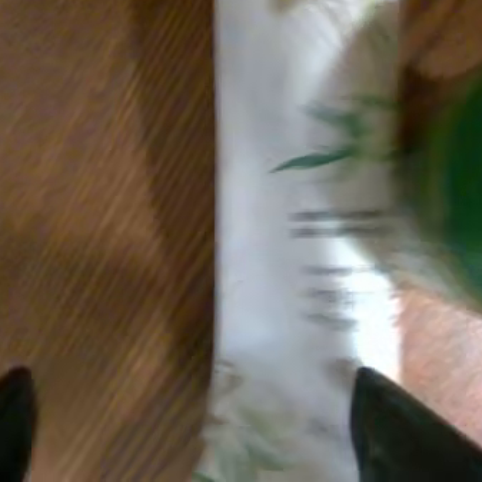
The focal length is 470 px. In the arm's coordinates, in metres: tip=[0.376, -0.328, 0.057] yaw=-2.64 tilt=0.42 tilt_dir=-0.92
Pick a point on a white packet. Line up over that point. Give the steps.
White packet: at (308, 253)
Going straight down, the gripper lands at: (200, 324)
Error right in the picture ≈ 0.029 m
Error up in the picture ≈ 0.028 m
Picture right, in the arm's axes = (cos(yaw), sin(yaw)) = (cos(-2.64), sin(-2.64)) = (-0.877, -0.481)
Picture up, in the arm's axes = (-sin(yaw), cos(yaw)) = (0.481, -0.877)
Move = error right × picture right + error up × picture up = 0.029 × (-0.877, -0.481) + 0.028 × (0.481, -0.877) = (-0.012, -0.039) m
Goal = tip + move = (0.376, -0.328) + (-0.012, -0.039) = (0.364, -0.367) m
Length of the move = √((-0.012)² + (-0.039)²) = 0.041 m
Lined up to begin with (within 0.02 m)? 0.041 ≥ 0.02, so no
